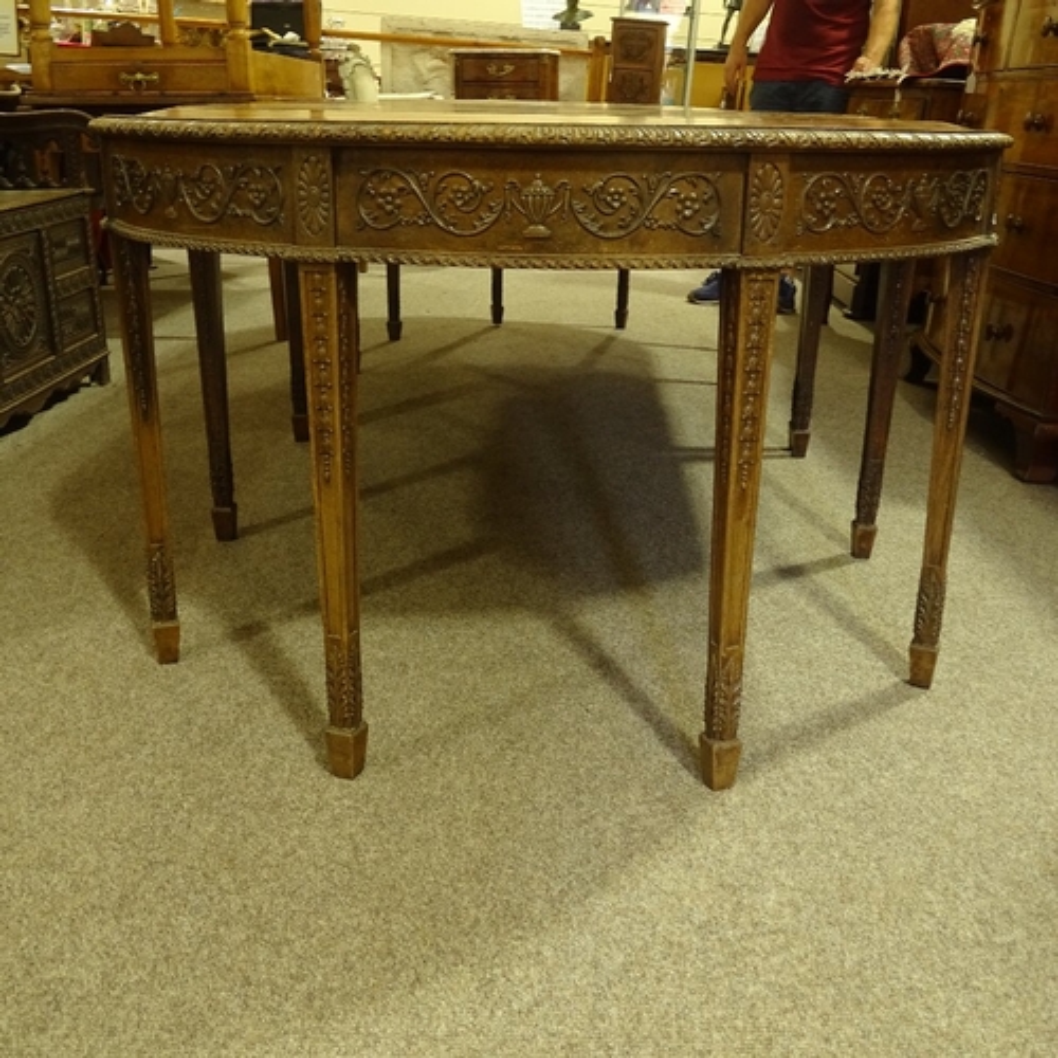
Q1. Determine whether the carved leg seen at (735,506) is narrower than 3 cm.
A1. no

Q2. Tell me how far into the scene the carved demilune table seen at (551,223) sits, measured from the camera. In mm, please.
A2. 1895 mm

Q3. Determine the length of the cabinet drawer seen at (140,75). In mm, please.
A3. 474 mm

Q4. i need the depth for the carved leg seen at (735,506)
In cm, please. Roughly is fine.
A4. 205 cm

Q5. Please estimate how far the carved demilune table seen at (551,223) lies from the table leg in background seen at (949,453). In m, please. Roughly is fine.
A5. 0.73 m

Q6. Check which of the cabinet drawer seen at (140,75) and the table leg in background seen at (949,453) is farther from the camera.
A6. the cabinet drawer

